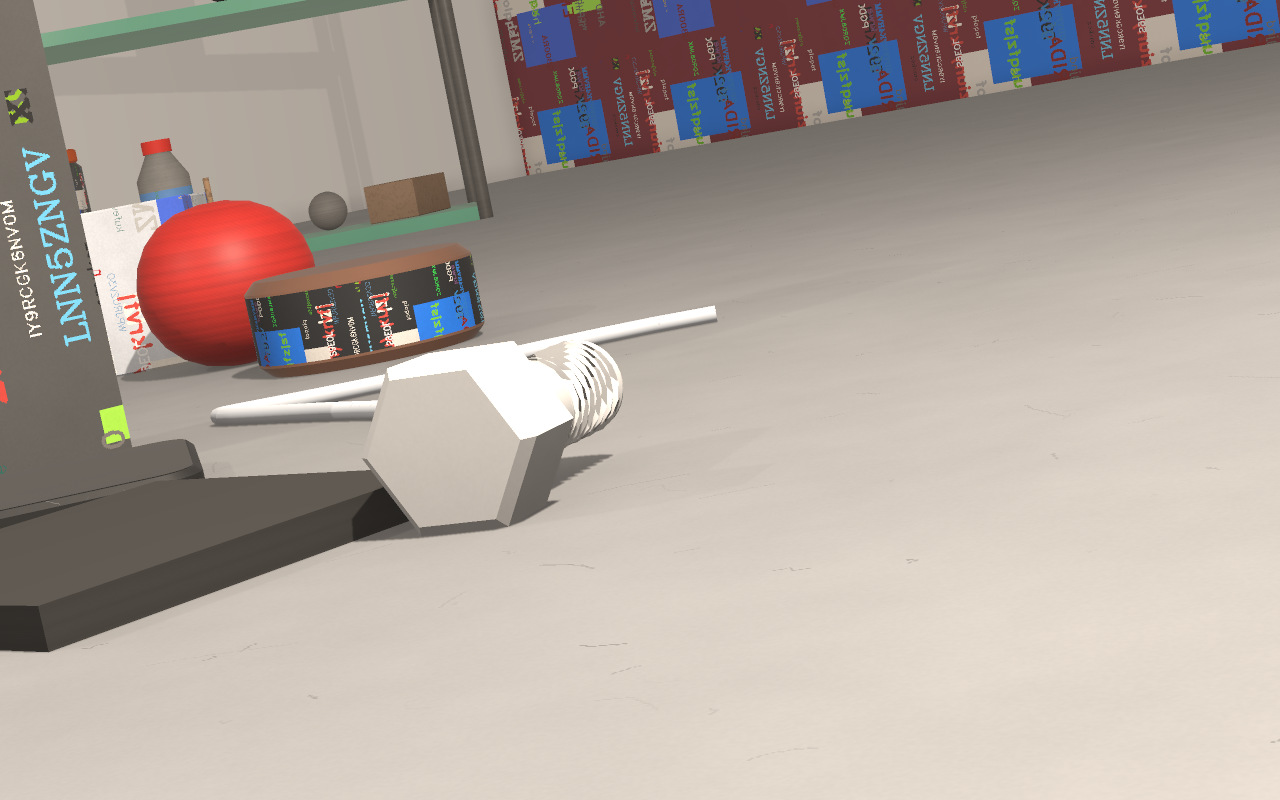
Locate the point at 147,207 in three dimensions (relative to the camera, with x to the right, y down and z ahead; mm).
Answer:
(-214, -84, 911)

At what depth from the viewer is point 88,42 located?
213.6cm

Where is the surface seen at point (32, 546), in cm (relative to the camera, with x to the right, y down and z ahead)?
(-11.7, 2.8, 40.5)

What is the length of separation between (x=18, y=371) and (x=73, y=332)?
20 millimetres

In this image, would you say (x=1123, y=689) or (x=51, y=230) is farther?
(x=51, y=230)

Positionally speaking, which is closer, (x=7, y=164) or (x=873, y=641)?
(x=873, y=641)

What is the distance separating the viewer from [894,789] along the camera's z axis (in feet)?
0.650

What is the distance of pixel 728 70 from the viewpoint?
4.301 meters

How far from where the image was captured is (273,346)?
2.470 ft

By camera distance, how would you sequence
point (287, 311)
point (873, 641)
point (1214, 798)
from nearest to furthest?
point (1214, 798) → point (873, 641) → point (287, 311)

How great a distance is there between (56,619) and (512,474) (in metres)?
0.081

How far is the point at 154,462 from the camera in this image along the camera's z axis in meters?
0.502

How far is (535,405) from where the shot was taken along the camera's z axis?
375mm

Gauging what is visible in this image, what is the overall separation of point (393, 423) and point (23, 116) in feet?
0.852

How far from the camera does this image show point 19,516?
46.6 cm

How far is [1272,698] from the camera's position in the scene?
0.204 meters

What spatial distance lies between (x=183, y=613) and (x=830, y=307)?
329mm

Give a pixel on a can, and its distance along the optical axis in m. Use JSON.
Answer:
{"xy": [364, 310], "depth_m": 0.738}
